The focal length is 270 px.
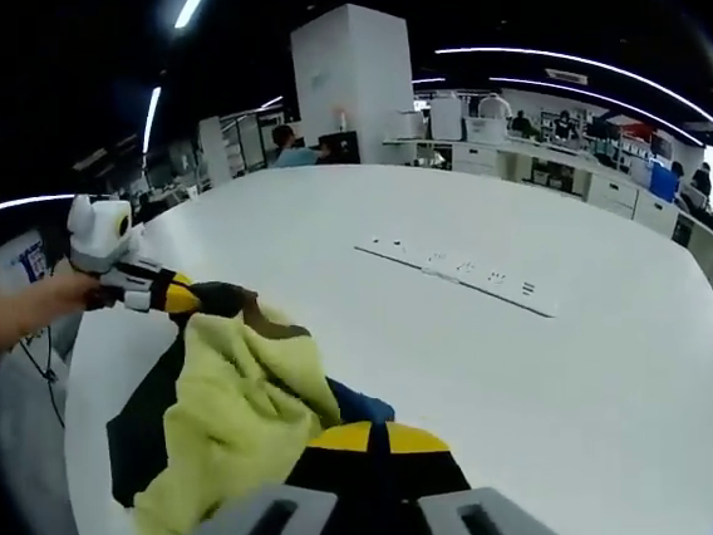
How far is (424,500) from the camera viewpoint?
0.047 m

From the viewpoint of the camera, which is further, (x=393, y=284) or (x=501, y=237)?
(x=501, y=237)

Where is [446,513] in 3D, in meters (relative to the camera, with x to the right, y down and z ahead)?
(0.021, 0.059, 0.041)

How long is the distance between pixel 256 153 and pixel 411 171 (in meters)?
5.831

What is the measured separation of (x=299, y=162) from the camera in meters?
2.064

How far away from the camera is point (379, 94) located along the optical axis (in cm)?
222.3

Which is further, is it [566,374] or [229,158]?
[229,158]

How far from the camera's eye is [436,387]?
186 millimetres

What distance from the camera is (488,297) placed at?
27.0cm

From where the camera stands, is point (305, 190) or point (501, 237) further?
point (305, 190)

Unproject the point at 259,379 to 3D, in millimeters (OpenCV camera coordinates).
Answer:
(-60, 66, 143)

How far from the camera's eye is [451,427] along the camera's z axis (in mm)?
153

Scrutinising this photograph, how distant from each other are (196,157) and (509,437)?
254.52 inches

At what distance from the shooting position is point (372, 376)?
0.673 ft

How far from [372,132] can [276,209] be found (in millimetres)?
2035

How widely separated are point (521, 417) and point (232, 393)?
0.665 feet

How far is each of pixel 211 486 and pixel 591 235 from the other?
0.667 metres

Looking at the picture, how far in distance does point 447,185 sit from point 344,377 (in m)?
0.641

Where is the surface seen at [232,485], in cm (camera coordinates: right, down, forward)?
(-7.9, 12.7, 10.6)

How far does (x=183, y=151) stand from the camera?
14.858ft

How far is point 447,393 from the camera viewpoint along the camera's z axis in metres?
0.179

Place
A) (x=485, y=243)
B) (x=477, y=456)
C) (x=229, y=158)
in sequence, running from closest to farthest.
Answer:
(x=477, y=456)
(x=485, y=243)
(x=229, y=158)

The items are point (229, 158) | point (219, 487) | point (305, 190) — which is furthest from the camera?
point (229, 158)
